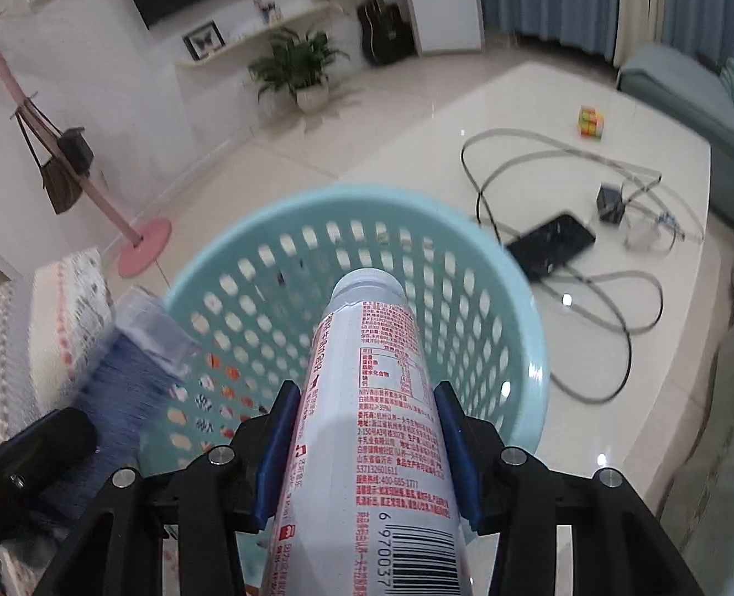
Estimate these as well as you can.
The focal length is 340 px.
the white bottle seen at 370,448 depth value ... 8.0 cm
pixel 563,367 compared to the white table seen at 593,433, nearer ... the white table seen at 593,433
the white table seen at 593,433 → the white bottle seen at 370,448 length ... 38.7 cm
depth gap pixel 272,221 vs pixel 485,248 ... 6.8 cm
